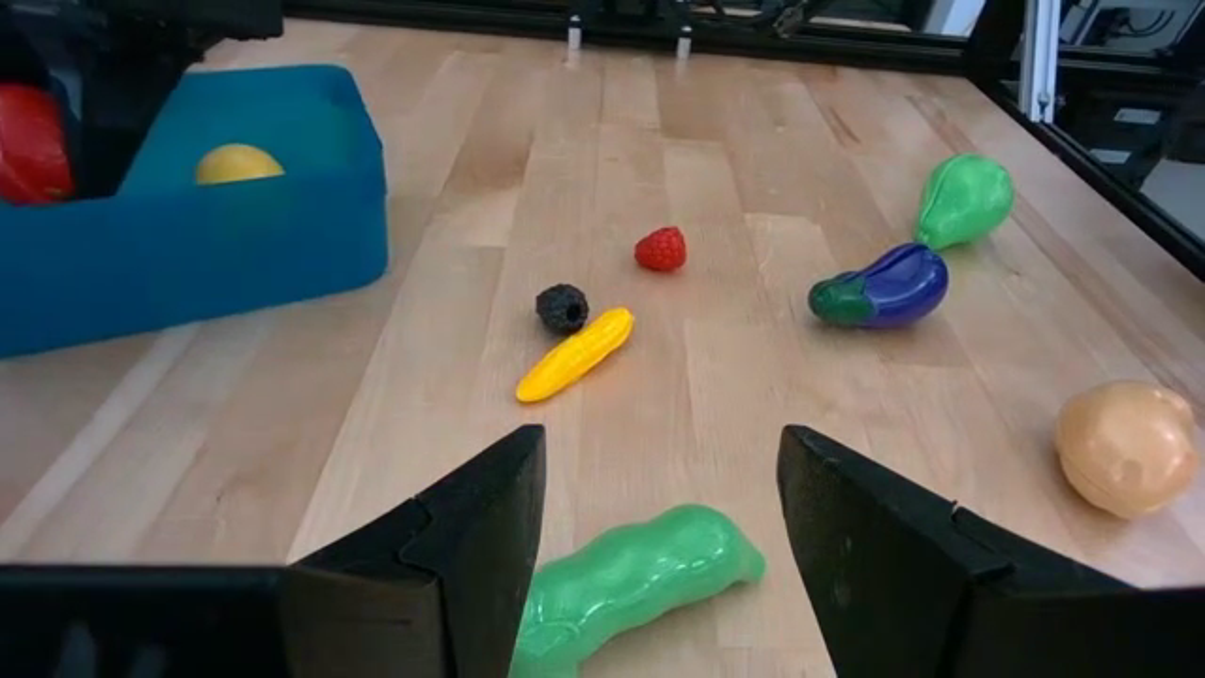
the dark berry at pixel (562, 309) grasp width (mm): 23
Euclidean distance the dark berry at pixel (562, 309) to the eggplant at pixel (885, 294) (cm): 15.3
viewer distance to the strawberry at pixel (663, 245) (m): 0.318
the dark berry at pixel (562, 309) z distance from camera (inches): 10.7
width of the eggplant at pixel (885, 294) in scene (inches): 1.3
